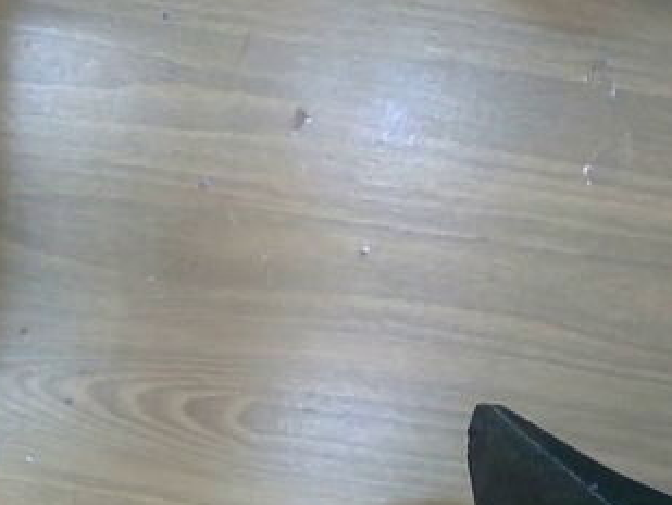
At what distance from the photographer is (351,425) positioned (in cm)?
36.3

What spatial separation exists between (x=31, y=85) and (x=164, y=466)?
168mm

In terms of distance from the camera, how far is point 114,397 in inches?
13.97

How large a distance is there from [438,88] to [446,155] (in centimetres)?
2.7

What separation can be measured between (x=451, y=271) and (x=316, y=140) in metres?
0.077

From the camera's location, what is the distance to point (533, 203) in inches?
14.15

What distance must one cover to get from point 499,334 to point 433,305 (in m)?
0.030

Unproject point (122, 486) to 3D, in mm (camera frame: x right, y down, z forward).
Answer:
(-93, 102, 359)

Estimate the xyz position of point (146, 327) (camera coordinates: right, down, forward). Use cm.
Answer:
(-8.0, 3.2, 35.3)

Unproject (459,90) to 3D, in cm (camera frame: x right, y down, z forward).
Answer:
(4.9, -6.4, 35.2)

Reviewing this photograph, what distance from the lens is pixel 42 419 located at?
35.4 cm

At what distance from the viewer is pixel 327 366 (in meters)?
0.360

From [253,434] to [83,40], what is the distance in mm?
177

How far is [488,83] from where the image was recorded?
1.159 ft

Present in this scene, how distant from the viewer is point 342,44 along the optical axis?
1.139ft

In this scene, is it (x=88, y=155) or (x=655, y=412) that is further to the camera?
(x=655, y=412)

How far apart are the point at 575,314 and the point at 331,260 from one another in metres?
0.104

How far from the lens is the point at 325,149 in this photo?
1.151 ft

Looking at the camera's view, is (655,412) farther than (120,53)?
Yes

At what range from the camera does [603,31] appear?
0.354 m
